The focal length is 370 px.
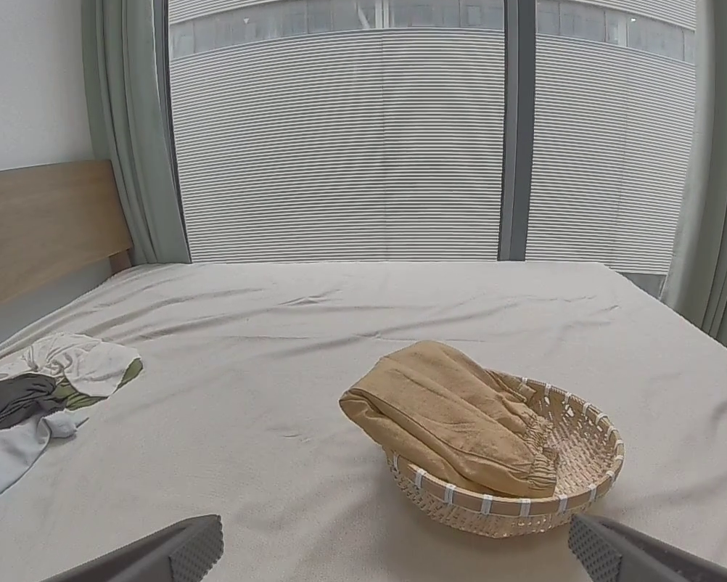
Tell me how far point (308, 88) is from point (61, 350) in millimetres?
1244

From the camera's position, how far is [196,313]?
37.86 inches

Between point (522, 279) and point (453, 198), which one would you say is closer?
point (522, 279)

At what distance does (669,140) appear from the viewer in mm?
1145

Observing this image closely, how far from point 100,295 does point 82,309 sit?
114 mm

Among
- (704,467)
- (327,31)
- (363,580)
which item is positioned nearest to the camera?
(363,580)

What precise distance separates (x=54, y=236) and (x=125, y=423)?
0.992 metres

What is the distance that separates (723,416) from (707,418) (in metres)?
0.040

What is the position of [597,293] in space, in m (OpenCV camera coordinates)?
(0.692, -0.005, 0.993)

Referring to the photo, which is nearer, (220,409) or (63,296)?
(220,409)

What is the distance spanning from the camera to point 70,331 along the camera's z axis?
2.925 ft

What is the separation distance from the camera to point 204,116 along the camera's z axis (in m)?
1.475

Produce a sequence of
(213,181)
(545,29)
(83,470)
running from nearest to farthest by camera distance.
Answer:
1. (83,470)
2. (545,29)
3. (213,181)

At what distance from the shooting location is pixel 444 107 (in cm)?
137.3

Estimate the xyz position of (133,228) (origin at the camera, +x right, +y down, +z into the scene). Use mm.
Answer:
(-985, -283, 1486)

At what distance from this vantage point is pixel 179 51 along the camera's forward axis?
140.6 centimetres

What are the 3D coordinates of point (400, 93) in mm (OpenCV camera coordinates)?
(134, -765, 1376)

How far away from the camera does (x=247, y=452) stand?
0.472m

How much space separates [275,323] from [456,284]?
54.6cm

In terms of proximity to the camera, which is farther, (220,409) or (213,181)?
(213,181)

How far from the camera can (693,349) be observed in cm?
63.5

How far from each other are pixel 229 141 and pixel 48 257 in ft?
2.700

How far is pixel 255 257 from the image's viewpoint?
63.30 inches
